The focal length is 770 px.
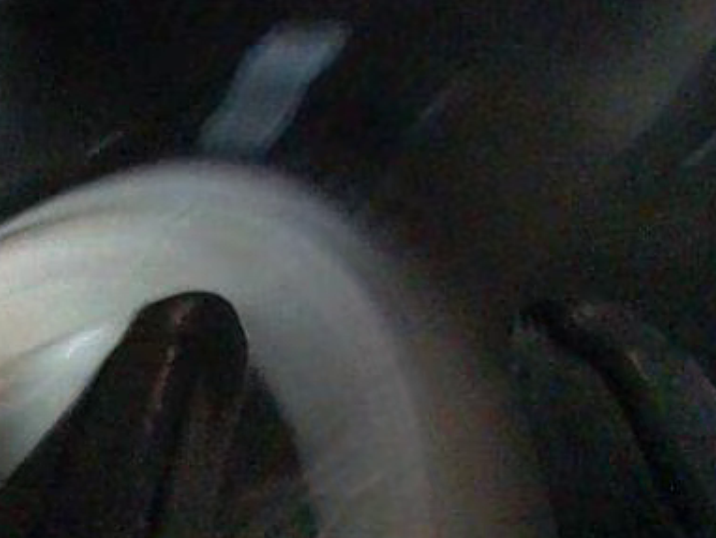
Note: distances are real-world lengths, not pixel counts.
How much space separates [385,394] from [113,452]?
201mm

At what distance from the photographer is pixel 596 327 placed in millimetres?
81

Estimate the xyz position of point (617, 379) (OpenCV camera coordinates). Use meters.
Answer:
(0.025, 0.011, 0.076)

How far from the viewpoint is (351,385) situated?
275 mm

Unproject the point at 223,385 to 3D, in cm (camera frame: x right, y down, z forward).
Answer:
(-1.6, 1.4, 9.2)

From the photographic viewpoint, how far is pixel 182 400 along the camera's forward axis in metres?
0.076

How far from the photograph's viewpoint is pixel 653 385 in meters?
0.073

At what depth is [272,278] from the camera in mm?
299

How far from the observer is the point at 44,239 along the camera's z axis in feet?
1.157

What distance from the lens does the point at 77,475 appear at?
6.6cm

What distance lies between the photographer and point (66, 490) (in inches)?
2.54

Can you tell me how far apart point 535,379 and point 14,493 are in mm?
59

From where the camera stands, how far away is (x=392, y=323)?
0.266 meters

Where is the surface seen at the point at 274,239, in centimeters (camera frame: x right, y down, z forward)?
(-3.3, -1.2, 29.8)

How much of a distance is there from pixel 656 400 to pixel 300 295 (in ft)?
0.739
